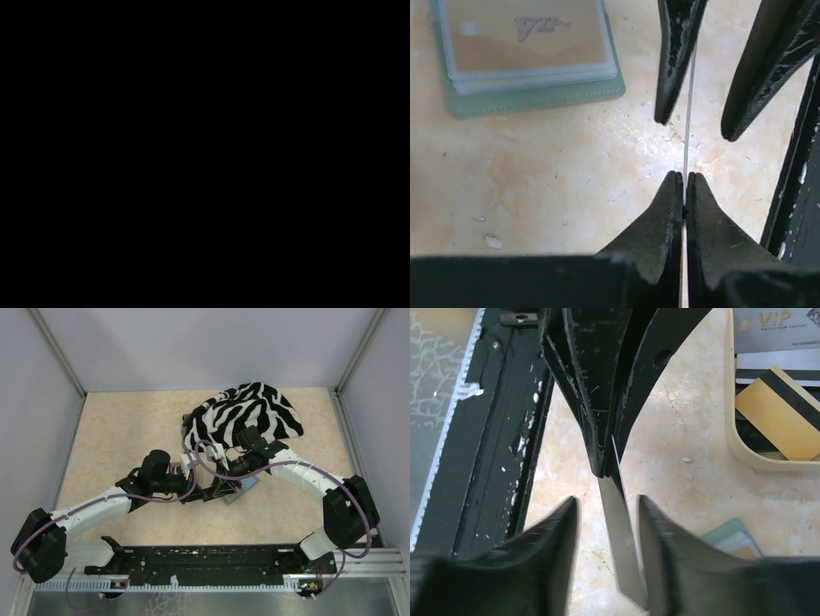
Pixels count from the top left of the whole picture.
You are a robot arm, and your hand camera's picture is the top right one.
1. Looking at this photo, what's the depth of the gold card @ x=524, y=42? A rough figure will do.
0.26 meters
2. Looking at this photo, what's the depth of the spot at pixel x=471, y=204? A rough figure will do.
0.25 meters
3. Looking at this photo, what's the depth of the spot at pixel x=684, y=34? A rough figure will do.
0.11 meters
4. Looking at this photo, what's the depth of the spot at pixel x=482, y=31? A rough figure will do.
0.25 meters
